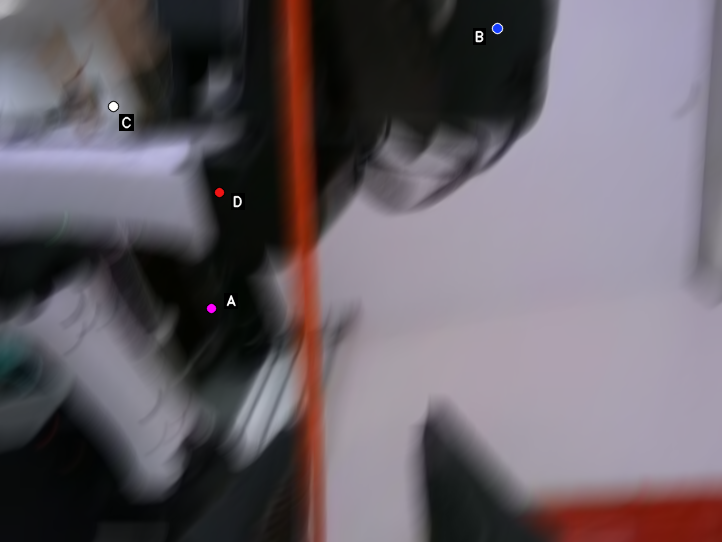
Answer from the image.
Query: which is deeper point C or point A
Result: It's point C.
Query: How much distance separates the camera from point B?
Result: 115 millimeters or so.
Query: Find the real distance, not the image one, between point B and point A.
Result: Looks like 2216 millimeters.
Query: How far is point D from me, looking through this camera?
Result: Estimated at 213 millimeters.
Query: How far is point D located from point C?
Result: They're about 4721 millimeters apart.
